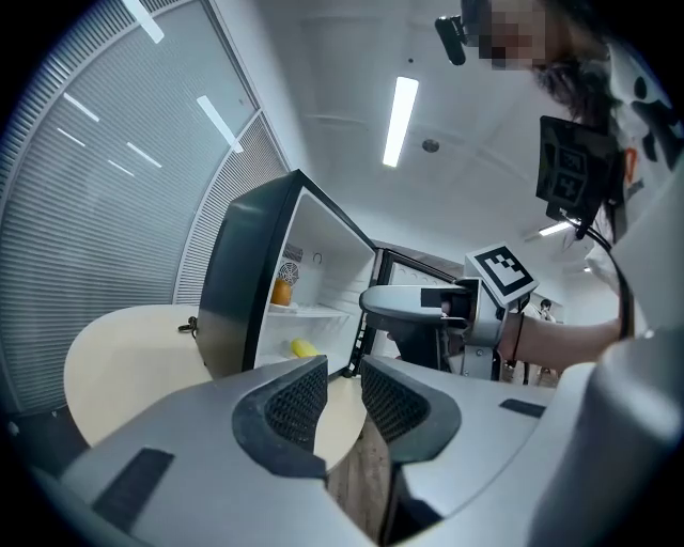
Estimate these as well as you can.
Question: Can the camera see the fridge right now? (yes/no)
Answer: Yes

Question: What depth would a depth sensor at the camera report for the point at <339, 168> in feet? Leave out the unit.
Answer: 9.6

